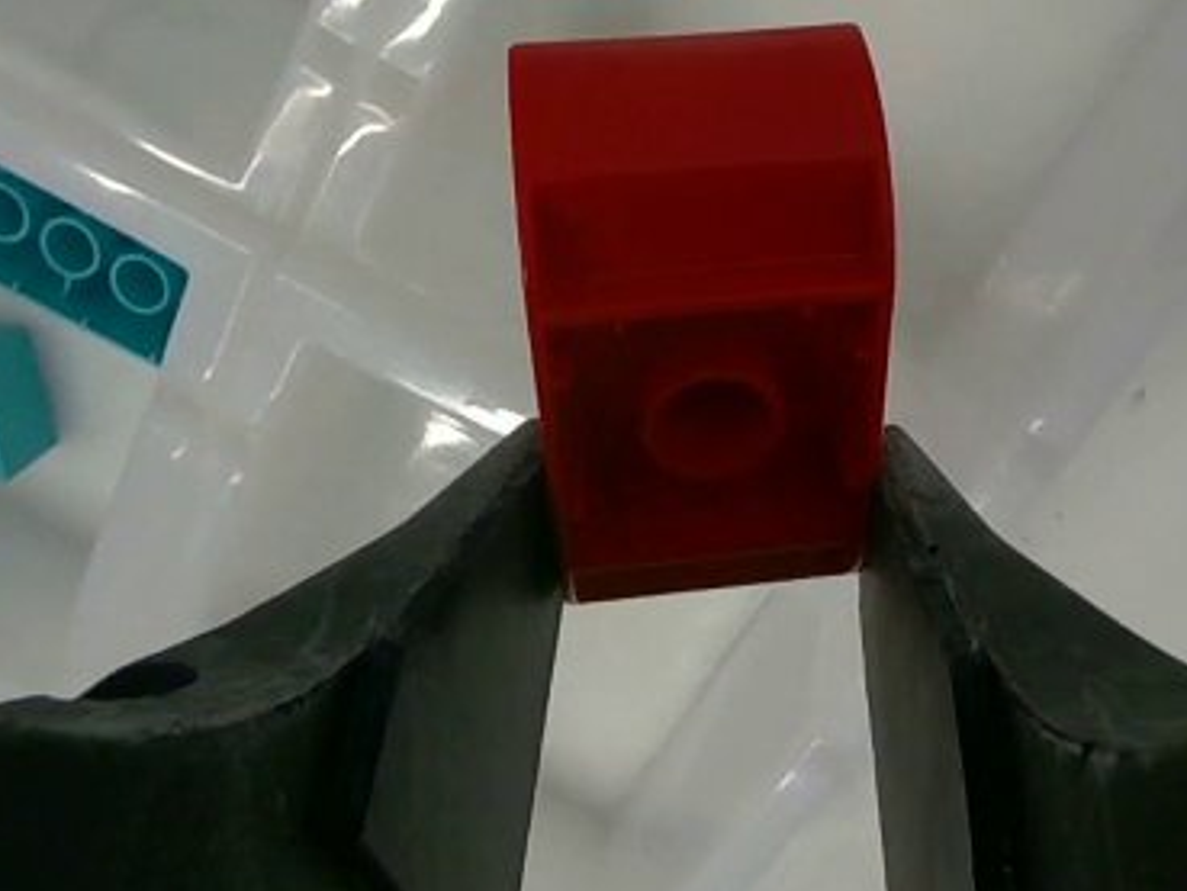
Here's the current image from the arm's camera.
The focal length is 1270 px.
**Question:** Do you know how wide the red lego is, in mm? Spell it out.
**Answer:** Thirty millimetres

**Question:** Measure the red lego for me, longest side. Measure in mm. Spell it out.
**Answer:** Fifty-four millimetres

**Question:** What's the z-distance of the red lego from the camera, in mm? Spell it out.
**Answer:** One hundred seven millimetres

